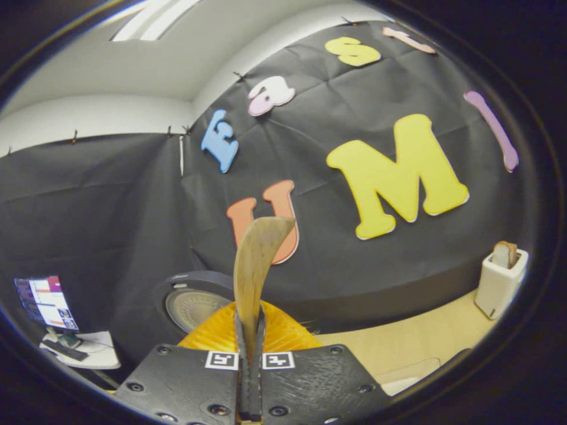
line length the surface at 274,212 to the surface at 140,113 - 70 inches
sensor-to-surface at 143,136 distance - 38 inches
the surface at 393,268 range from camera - 20 inches
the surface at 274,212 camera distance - 30 inches
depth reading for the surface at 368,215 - 22 inches
